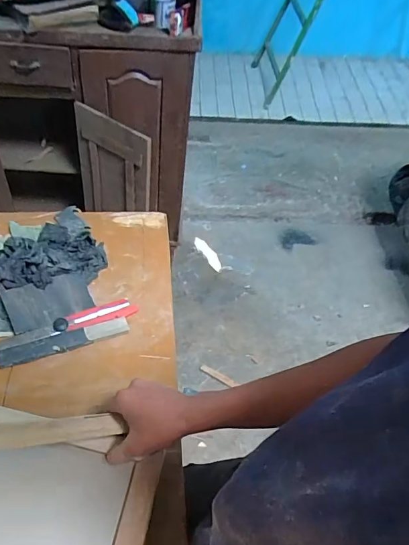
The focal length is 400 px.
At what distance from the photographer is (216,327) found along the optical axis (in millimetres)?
1672

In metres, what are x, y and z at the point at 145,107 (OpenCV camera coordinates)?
(-0.192, -0.481, 1.312)

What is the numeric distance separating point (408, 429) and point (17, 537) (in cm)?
41.8

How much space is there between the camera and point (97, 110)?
51.15 inches

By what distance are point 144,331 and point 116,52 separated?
35.92 inches

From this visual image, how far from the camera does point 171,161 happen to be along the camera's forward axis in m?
1.474

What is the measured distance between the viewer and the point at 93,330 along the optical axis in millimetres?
599

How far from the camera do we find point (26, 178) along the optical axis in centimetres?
156.0

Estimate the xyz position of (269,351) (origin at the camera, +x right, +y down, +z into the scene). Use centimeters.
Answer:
(25.5, 33.1, 164.4)

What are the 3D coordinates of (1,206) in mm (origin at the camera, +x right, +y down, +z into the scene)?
(-820, -260, 1581)

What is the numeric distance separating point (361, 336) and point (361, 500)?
1669mm

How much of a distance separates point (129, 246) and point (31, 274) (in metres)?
0.209

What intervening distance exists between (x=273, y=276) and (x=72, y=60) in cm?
116.7

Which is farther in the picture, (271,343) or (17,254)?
(271,343)

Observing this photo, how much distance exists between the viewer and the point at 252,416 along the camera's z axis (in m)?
0.408

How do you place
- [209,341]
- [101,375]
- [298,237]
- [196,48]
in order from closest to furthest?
1. [101,375]
2. [196,48]
3. [209,341]
4. [298,237]

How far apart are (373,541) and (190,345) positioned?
4.701 feet

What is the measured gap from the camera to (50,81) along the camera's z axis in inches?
48.19

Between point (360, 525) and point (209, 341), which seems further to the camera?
point (209, 341)

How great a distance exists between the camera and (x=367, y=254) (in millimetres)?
2098

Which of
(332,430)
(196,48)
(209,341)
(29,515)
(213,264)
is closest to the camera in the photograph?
(332,430)

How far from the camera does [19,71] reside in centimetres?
119.5

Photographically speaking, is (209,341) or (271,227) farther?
(271,227)
